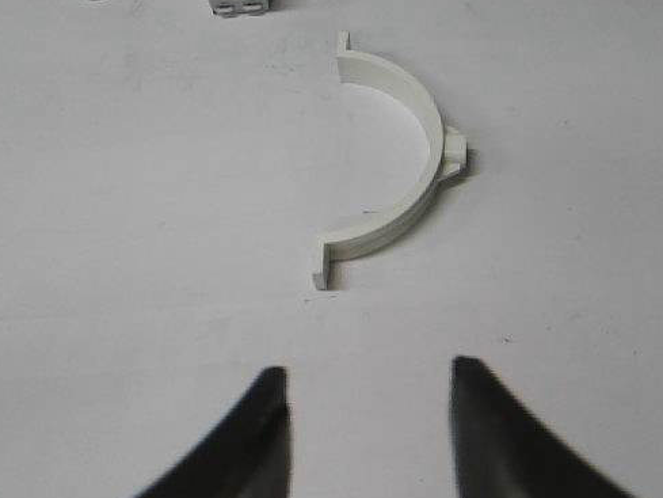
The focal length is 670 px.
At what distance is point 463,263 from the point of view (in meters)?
0.32

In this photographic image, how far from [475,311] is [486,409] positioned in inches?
8.74

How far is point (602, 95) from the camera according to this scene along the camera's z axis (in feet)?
1.17

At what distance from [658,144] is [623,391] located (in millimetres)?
134

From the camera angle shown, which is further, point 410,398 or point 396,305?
point 396,305

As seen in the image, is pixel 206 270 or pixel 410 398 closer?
pixel 410 398

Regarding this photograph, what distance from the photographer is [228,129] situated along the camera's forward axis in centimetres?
37.8

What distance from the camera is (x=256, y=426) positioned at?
0.09 meters

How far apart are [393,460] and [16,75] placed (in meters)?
0.32

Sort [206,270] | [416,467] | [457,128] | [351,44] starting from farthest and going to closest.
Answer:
[351,44], [457,128], [206,270], [416,467]

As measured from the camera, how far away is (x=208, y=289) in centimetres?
33.4

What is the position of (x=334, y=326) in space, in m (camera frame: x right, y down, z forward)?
(0.001, 0.036, 0.316)

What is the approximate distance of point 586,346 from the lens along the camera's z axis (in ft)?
0.97

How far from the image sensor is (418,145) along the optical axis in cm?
35.8

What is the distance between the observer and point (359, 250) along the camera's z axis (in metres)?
0.33

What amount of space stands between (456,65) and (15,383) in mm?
281

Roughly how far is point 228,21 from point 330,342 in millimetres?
220

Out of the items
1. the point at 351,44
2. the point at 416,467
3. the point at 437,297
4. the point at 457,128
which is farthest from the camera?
the point at 351,44

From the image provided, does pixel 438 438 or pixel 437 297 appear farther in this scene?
pixel 437 297

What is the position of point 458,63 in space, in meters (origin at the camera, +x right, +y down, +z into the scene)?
(0.074, -0.107, 0.380)

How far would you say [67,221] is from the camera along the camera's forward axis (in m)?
0.36

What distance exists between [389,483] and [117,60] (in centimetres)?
29.2

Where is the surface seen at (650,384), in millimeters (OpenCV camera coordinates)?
(137, 58, 284)
